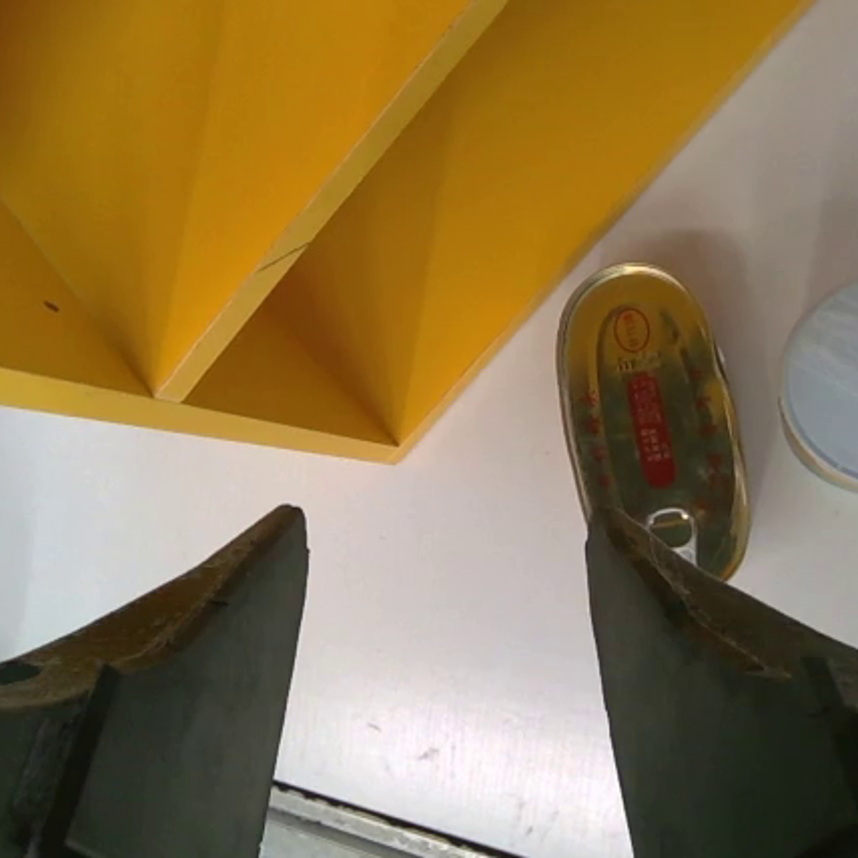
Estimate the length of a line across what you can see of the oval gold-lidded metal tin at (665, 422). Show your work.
Physical span ≈ 7.0 cm
Opposite edges: (568, 440), (732, 410)
Span in pixels = √((732 - 568)² + (440 - 410)²) = 167 px
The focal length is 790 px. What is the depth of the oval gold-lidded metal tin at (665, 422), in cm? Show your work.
Distance from the camera = focal length × physical span / span in pixels = 790 × 7.0 / 167 = 33.1 cm
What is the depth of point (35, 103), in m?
0.288
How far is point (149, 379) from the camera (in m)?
0.248
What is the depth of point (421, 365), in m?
0.413
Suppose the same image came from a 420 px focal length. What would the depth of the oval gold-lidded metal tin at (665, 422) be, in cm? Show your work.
Distance from the camera = focal length × physical span / span in pixels = 420 × 7.0 / 167 = 17.6 cm
